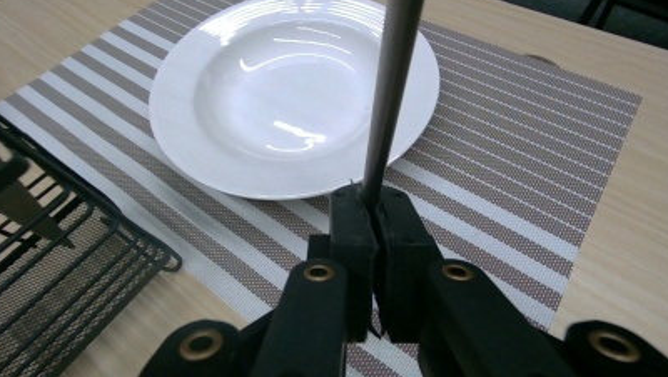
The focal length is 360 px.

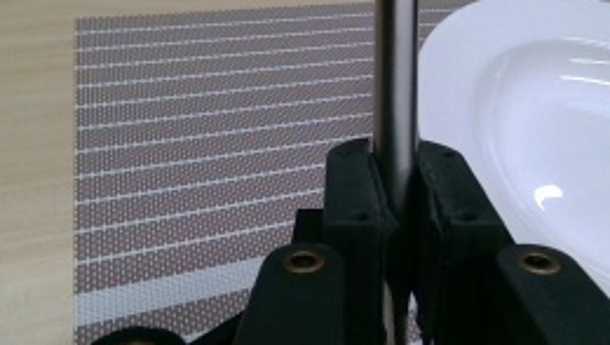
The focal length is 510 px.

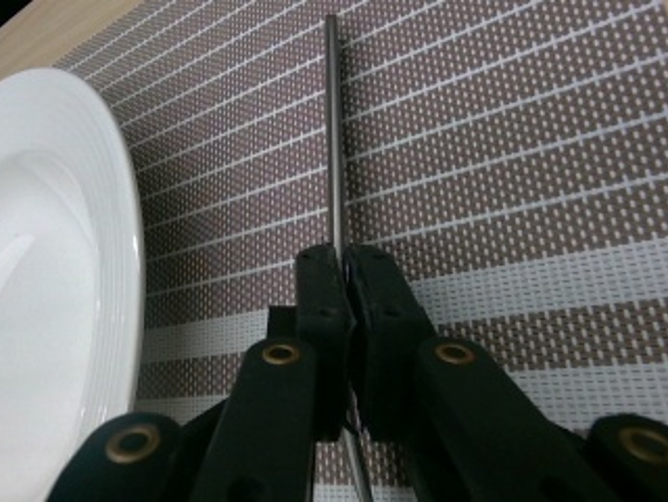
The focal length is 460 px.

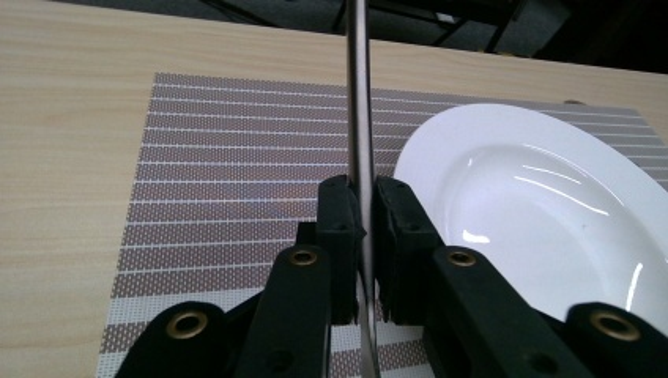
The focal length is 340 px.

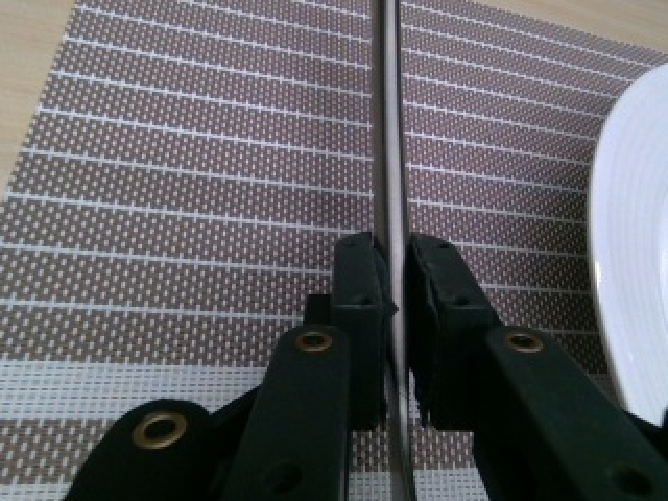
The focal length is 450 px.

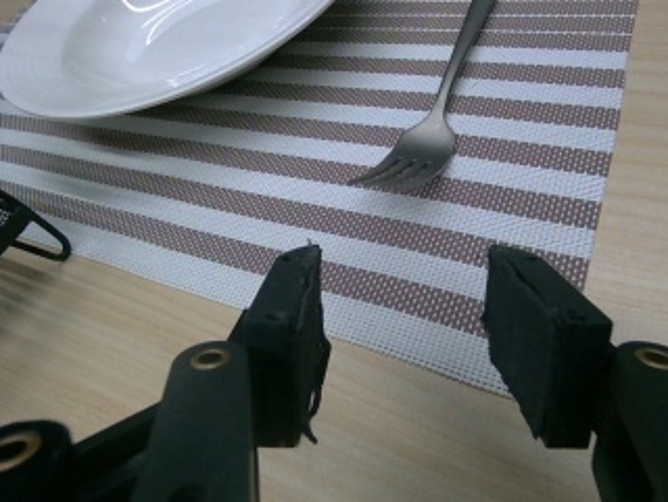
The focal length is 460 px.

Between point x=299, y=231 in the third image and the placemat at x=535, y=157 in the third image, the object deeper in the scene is point x=299, y=231 in the third image.
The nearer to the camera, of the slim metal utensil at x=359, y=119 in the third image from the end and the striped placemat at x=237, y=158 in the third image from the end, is the slim metal utensil.
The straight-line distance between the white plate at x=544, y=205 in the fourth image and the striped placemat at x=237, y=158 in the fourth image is 209mm.
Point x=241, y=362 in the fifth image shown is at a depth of 105mm.
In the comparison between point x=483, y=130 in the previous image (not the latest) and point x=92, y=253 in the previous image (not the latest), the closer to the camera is point x=92, y=253 in the previous image (not the latest).
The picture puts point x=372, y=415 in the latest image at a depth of 130mm.
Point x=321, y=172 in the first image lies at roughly 228mm from the camera.
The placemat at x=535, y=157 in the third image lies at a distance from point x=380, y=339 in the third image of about 60mm.
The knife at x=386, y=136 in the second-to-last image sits 99mm from the camera.
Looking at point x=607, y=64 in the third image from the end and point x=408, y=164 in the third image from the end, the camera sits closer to point x=408, y=164 in the third image from the end.
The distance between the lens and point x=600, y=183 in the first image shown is 244mm.
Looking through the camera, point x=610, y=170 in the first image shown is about 249mm away.
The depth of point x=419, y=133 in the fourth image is 205mm.
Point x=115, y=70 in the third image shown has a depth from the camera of 199mm.
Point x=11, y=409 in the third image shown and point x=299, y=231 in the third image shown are 137mm apart.
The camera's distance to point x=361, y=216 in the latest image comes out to 169mm.
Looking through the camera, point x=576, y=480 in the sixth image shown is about 107mm away.
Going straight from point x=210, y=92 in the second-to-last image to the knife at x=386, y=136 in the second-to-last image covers 63mm.
